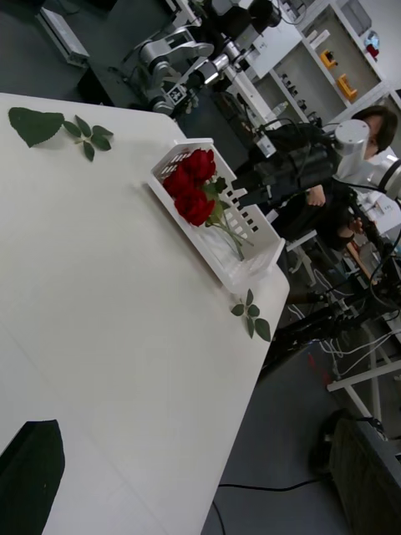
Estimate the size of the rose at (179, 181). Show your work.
Actual size ≈ 6.1 cm
Edge pixels: (167, 190), (188, 175)
Size in pixels = √((188 - 167)² + (190 - 175)²) = 26 px
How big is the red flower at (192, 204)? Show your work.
Actual size ≈ 8.2 cm
Edge pixels: (180, 195), (208, 217)
Size in pixels = √((208 - 180)² + (217 - 195)²) = 36 px
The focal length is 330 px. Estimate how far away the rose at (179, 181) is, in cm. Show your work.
Distance from the camera = focal length · actual size / size in pixels = 330 · 6.1 / 26 = 77.4 cm
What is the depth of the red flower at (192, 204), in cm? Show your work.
Distance from the camera = focal length · actual size / size in pixels = 330 · 8.2 / 36 = 75.2 cm
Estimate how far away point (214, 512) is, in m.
1.40
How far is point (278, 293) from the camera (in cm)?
103.0
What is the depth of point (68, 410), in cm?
38.2
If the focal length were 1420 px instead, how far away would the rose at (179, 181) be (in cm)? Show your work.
Distance from the camera = focal length · actual size / size in pixels = 1420 · 6.1 / 26 = 333.2 cm
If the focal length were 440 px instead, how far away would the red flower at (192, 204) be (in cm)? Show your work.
Distance from the camera = focal length · actual size / size in pixels = 440 · 8.2 / 36 = 100.2 cm
